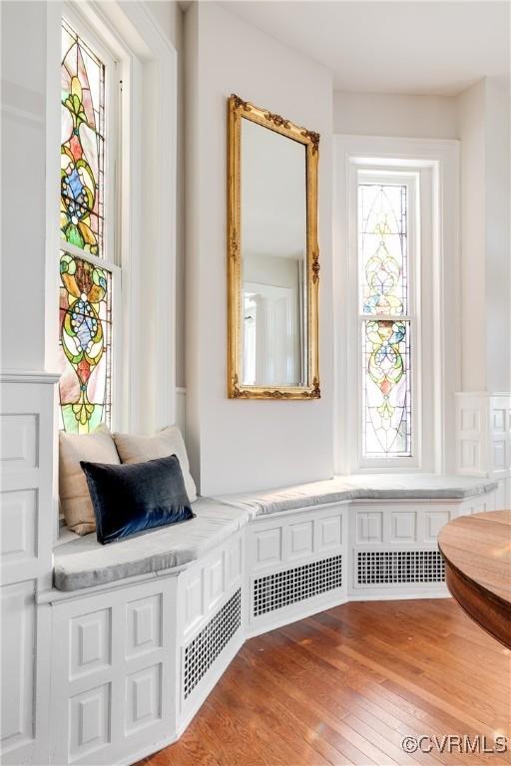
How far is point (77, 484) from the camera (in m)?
1.88
